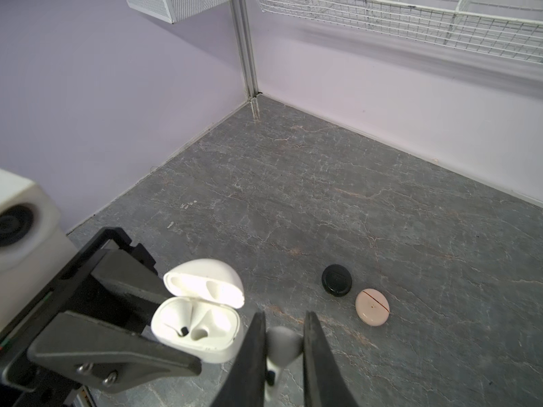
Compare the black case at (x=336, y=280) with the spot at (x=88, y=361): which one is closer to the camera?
spot at (x=88, y=361)
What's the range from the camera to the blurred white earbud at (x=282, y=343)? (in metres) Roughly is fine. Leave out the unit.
0.08
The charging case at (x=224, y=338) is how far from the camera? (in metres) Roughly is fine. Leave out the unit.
0.12
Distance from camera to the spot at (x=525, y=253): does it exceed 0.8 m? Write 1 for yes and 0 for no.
0
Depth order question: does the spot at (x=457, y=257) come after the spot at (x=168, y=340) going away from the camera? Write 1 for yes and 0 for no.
1
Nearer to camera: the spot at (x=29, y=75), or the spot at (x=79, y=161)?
spot at (x=29, y=75)
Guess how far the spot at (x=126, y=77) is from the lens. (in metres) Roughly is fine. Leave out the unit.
0.51
